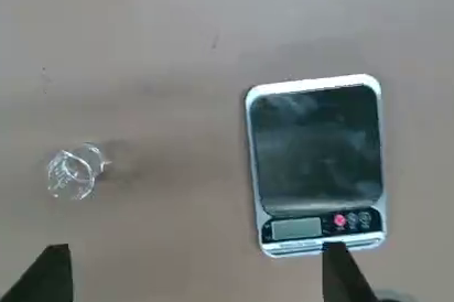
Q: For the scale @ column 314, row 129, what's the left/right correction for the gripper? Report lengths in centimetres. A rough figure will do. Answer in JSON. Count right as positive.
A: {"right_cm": 11}
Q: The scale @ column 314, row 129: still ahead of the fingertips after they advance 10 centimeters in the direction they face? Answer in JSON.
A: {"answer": true}
